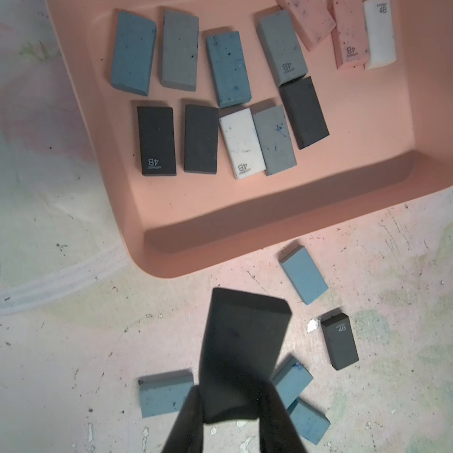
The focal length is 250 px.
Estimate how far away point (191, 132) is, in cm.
18.7
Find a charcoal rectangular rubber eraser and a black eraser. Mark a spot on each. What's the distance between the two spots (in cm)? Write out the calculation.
Charcoal rectangular rubber eraser: at (154, 116), depth ≈ 18.2 cm
Black eraser: at (336, 326), depth ≈ 23.6 cm
Offset across the image ≈ 21.9 cm
Depth offset = 23.6 - 18.2 = 5.4 cm
Distance = √(offset across the image² + depth offset²) = √(21.9² + 5.4²) = 22.6 cm
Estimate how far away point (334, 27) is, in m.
0.20
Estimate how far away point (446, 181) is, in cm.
21.2
